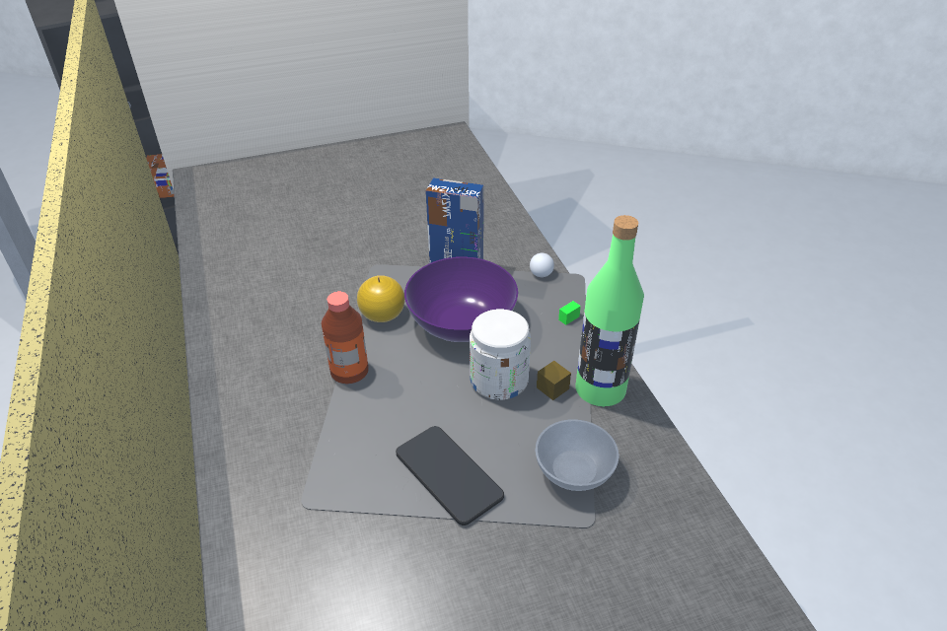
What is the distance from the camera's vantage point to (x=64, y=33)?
1720mm

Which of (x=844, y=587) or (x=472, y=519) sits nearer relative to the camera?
(x=472, y=519)

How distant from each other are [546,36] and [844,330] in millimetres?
1721

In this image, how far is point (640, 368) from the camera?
2.454 m

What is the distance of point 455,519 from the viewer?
972mm

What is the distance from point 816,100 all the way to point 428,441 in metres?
2.796

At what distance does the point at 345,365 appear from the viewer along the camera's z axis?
3.707 feet

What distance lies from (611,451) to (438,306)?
1.324ft

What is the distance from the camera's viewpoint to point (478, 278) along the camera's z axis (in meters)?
1.288

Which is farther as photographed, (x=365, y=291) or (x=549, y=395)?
(x=365, y=291)

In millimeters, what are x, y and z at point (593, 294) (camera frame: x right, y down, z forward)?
(159, -28, 1009)

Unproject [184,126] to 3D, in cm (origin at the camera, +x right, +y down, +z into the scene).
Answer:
(-60.0, -39.3, 158.4)

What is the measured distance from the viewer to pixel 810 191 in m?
3.227

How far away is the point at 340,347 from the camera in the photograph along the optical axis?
1.105 meters

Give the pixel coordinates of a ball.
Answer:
(542, 265)

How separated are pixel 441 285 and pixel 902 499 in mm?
1556

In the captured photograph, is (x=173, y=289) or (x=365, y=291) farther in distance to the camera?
(x=173, y=289)

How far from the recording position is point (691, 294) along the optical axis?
272.9 cm

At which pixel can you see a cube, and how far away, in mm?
(553, 380), 1112 mm
